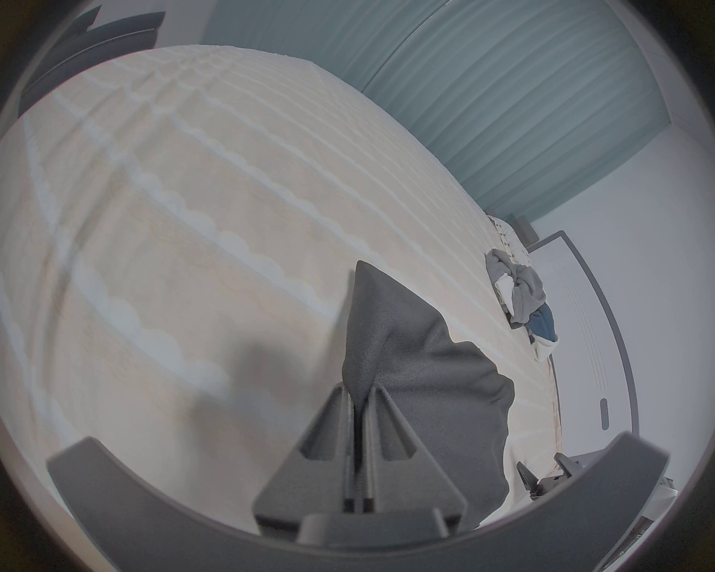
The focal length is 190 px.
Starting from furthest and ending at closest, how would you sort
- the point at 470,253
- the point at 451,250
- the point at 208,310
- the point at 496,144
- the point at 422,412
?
the point at 496,144 → the point at 470,253 → the point at 451,250 → the point at 422,412 → the point at 208,310

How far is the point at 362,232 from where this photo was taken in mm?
202

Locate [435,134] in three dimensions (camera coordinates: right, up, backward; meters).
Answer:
(0.551, 1.060, -1.076)

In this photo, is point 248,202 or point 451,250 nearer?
point 248,202

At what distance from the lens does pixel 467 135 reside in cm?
101.0

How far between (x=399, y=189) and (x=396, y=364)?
0.979ft

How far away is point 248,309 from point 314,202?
123 millimetres

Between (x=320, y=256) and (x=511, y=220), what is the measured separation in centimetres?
196.2

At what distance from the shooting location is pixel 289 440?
8.6 cm

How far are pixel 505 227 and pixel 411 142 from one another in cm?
86.4

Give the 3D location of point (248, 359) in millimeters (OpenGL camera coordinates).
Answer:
(-60, -41, -95)

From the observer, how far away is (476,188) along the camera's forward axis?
129.3 centimetres

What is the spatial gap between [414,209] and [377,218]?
0.412 ft

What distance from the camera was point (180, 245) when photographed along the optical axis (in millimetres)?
93

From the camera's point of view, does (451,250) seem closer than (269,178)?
No

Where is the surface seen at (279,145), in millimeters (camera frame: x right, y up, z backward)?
(-90, 164, -185)

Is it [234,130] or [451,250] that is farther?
[451,250]

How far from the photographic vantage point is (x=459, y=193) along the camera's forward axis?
2.568 ft

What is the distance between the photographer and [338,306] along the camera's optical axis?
147 mm

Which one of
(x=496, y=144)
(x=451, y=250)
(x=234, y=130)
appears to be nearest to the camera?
(x=234, y=130)

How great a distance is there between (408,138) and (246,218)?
90.4 cm

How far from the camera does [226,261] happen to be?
4.29 inches

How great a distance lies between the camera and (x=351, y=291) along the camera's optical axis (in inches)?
6.34
